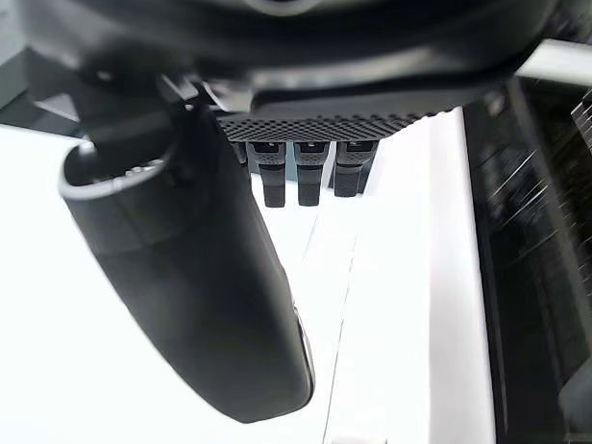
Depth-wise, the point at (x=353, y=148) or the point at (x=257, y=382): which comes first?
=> The point at (x=257, y=382)
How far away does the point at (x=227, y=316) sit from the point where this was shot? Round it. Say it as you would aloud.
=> Six centimetres
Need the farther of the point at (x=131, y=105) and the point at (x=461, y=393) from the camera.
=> The point at (x=461, y=393)
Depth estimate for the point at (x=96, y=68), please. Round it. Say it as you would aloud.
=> Four centimetres
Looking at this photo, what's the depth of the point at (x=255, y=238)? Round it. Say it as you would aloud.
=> Six centimetres
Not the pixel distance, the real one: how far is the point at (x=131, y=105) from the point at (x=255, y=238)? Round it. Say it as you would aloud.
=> Three centimetres
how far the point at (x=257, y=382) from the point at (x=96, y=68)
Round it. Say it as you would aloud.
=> Eight centimetres
